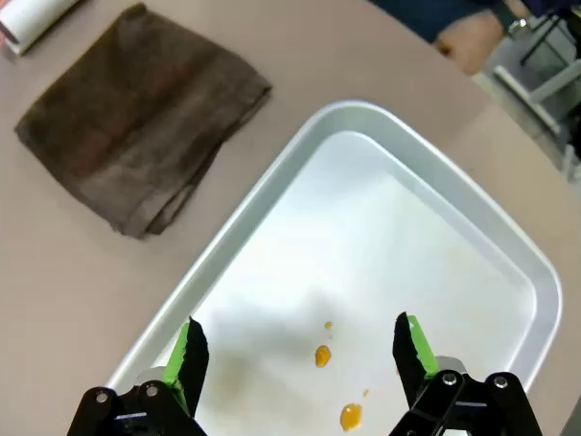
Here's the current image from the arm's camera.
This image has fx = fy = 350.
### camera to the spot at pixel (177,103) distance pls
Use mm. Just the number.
248

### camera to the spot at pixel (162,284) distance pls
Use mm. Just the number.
235

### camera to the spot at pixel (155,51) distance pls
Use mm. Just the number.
256

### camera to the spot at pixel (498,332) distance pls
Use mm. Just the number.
265

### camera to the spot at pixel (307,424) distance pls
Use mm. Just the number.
231

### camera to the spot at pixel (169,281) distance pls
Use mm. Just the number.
236

